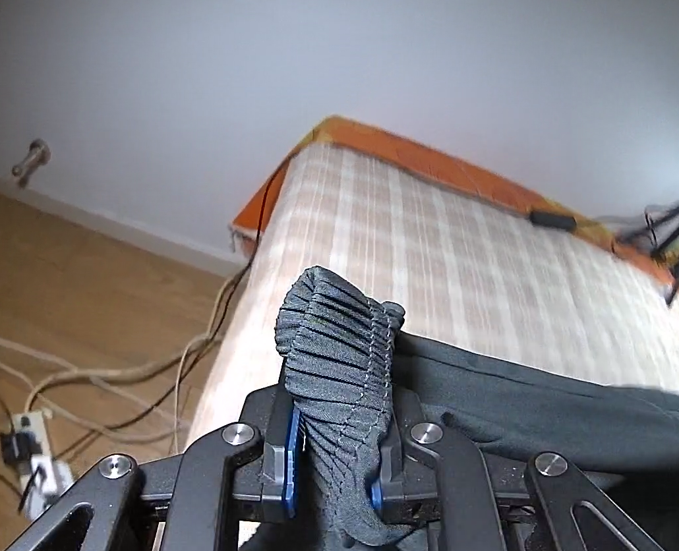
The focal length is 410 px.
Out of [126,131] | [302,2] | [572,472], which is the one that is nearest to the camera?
[572,472]

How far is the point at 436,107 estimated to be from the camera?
414mm

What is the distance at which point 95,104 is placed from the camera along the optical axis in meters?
0.435

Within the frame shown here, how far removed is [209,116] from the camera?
1.464ft

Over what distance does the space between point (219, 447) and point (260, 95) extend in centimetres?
42.7

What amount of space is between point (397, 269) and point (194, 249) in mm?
423

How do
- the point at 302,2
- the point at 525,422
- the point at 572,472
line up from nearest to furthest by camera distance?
the point at 572,472, the point at 525,422, the point at 302,2

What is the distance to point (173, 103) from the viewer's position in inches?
17.13

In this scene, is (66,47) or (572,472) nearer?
(572,472)

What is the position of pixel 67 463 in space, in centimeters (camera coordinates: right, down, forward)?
(-31.8, 22.7, 36.2)

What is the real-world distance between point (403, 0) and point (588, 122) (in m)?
0.260

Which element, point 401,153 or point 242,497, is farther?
point 401,153

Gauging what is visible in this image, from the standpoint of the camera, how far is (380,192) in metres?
0.338

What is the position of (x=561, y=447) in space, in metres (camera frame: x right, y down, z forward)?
(0.112, 0.088, 0.170)

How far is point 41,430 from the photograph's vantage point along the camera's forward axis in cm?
36.3

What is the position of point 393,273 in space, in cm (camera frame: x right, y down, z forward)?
(3.6, -0.1, 27.5)

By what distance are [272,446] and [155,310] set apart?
1.769 feet

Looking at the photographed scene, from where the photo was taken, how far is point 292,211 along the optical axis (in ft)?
0.958

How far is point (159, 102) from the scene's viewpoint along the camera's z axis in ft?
1.425

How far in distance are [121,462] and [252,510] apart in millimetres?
29

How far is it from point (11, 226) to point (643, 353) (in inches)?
35.53

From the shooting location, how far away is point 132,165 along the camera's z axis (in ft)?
1.651

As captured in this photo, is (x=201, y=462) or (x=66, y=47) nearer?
(x=201, y=462)
